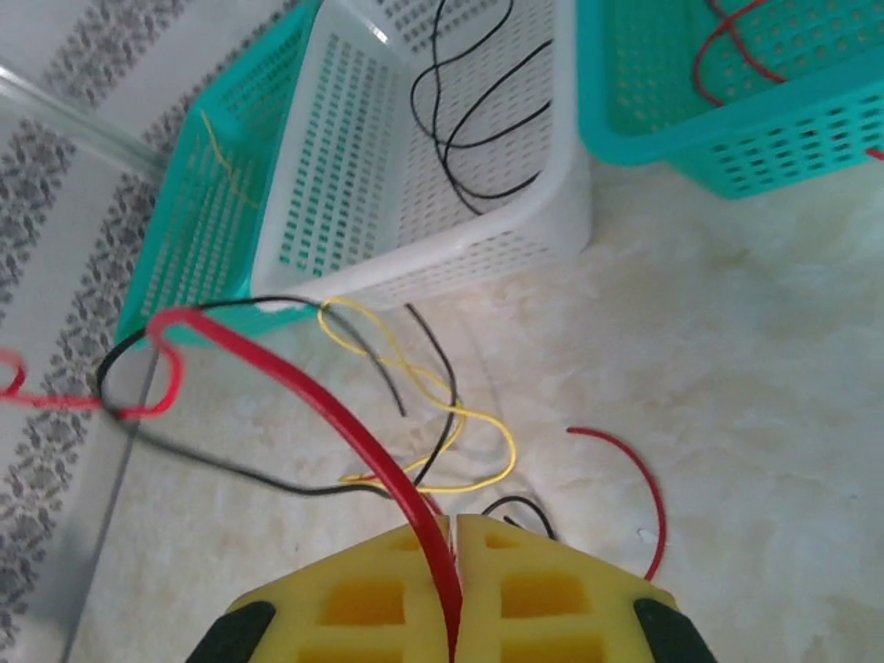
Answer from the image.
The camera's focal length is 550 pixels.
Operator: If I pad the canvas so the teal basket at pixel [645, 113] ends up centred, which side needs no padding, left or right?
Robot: left
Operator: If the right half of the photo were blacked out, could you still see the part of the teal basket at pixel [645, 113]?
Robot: no
